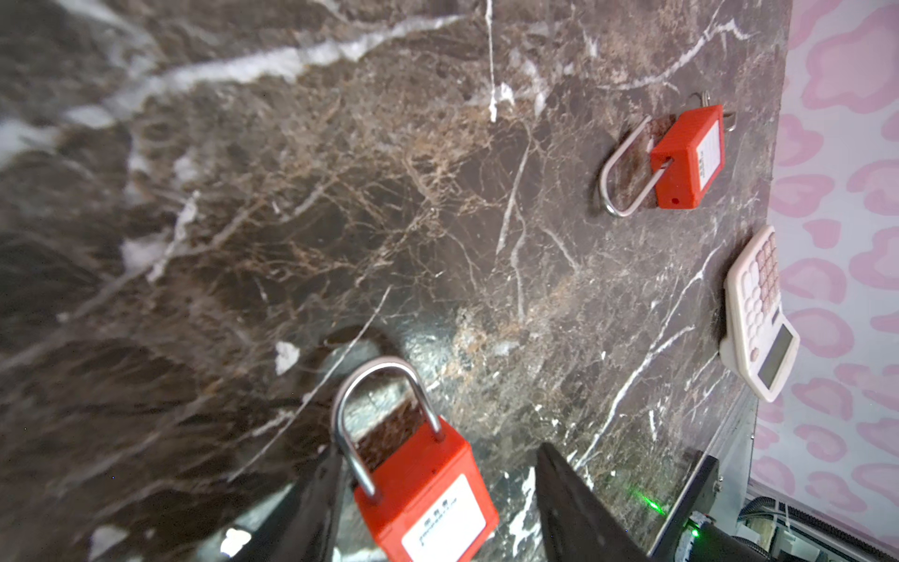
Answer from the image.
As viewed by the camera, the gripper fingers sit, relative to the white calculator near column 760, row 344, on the left.
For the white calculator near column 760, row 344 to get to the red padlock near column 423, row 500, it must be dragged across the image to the left.
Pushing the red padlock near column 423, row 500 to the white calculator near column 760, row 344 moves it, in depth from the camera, farther
